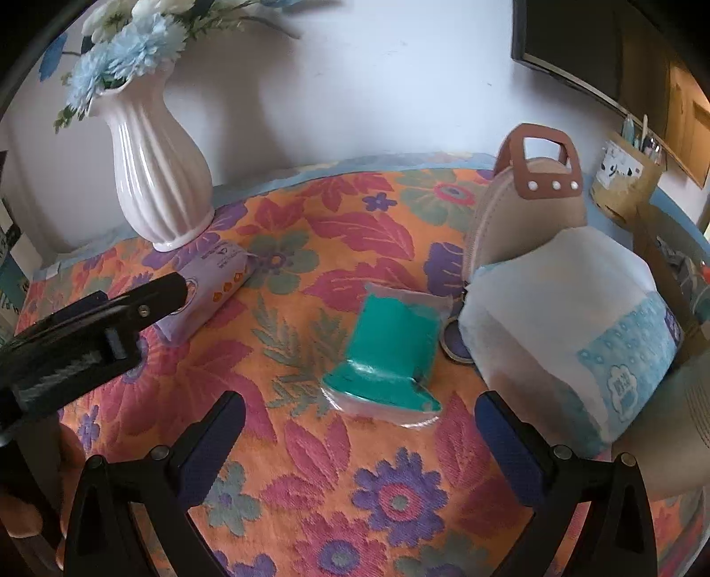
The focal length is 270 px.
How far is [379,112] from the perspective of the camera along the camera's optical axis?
0.261 metres

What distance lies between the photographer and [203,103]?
0.660 feet

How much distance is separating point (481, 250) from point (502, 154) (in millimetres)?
58

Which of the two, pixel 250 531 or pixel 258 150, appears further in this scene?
pixel 258 150

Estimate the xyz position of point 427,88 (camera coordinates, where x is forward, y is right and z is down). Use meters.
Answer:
(0.237, 0.084, -0.272)

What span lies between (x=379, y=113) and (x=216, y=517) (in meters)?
0.390

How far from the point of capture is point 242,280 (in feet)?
0.565

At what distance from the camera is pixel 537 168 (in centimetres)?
11.0

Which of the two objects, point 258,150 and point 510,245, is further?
point 258,150

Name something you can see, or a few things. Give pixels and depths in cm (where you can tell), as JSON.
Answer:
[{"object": "blue printed band", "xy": [630, 350]}, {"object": "brown handle", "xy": [543, 188], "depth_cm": 11.2}]

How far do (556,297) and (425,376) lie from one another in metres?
0.067

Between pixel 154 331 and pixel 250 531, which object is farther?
pixel 154 331

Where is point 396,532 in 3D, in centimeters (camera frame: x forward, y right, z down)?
(9.0, 1.7, 9.4)

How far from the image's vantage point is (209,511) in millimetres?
93

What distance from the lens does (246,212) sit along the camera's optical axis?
22.6 centimetres

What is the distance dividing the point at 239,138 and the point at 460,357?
32.2cm

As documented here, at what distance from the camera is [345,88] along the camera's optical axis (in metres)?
0.231

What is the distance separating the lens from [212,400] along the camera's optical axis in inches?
5.10
